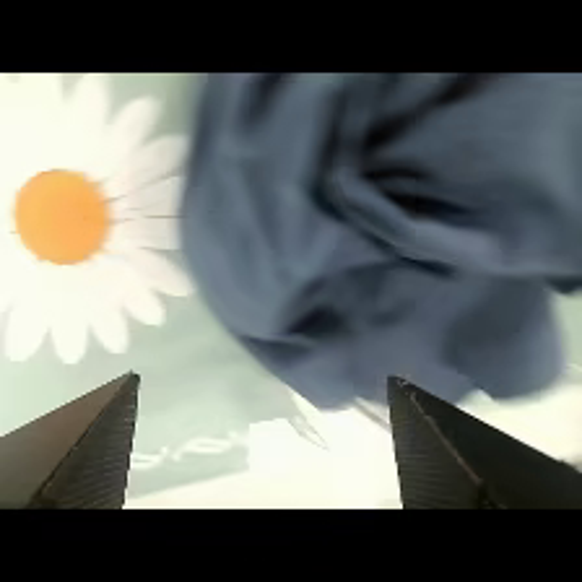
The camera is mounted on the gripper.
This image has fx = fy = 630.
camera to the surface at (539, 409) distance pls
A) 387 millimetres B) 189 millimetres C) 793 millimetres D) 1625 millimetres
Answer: A
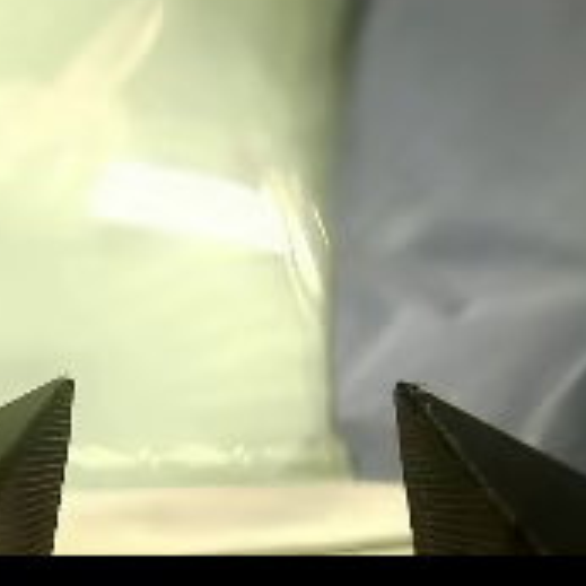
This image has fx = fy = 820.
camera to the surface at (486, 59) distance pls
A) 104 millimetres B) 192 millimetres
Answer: B
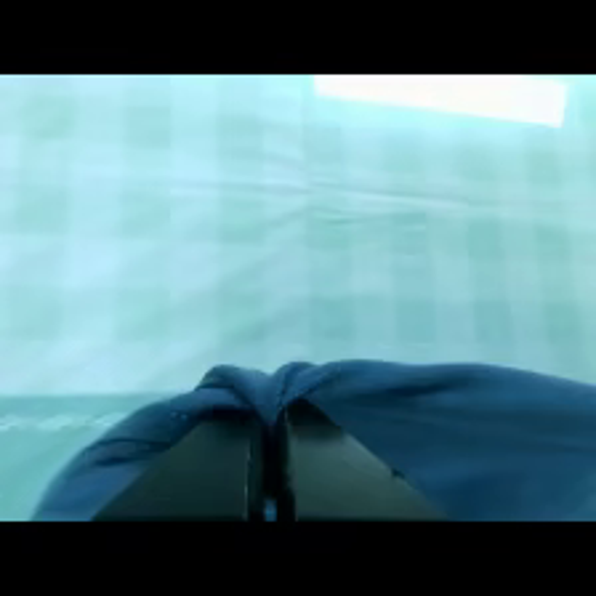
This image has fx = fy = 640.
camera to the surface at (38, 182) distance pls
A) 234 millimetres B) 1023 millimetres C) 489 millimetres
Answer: C
